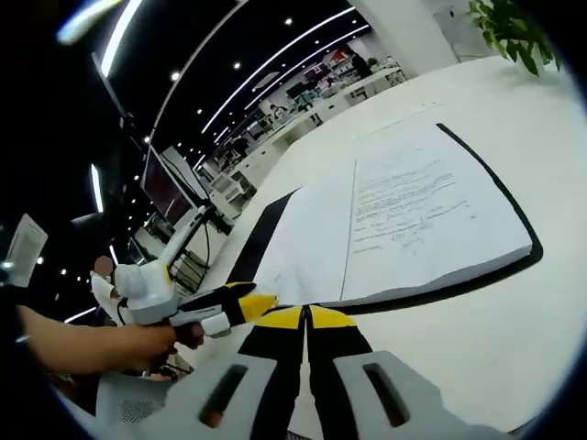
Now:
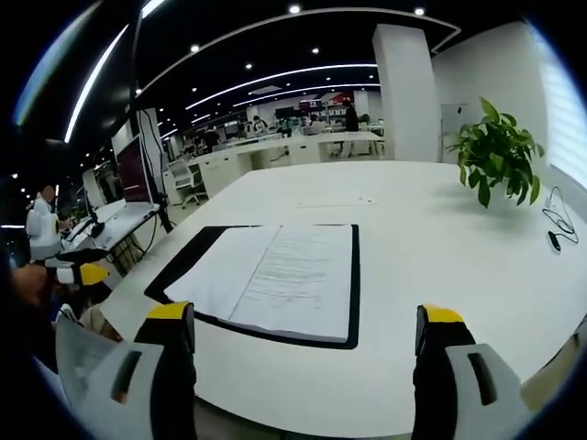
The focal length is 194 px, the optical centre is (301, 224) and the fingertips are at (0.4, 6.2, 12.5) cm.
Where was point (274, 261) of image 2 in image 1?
[372, 191]
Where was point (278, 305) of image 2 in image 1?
[411, 241]
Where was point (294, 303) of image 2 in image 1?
[434, 227]
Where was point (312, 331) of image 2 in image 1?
[488, 254]
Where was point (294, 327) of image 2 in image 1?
[458, 263]
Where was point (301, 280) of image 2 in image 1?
[423, 194]
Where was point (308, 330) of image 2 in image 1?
[482, 254]
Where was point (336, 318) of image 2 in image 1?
[505, 220]
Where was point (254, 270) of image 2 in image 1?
[350, 214]
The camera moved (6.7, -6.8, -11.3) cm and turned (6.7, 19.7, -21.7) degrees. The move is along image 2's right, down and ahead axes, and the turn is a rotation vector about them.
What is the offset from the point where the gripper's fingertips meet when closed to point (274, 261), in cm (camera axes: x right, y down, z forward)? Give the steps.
Same point in image 1: (372, 191)
Lens distortion: too large to triangulate
Estimated depth ≈ 38.8 cm
Right of the camera ≈ -5.4 cm
Down from the camera ≈ 7.6 cm
Offset = (right, down, depth) - fingertips = (-5.4, 7.6, 38.8) - (0.4, 6.2, 12.5) = (-5.8, 1.4, 26.3) cm
Between the fingers? no
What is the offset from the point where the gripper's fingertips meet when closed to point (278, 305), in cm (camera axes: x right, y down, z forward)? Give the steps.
Same point in image 1: (411, 241)
Lens distortion: too large to triangulate
Estimated depth ≈ 28.8 cm
Right of the camera ≈ -3.6 cm
Down from the camera ≈ 12.9 cm
Offset = (right, down, depth) - fingertips = (-3.6, 12.9, 28.8) - (0.4, 6.2, 12.5) = (-4.0, 6.7, 16.3) cm
Between the fingers? no
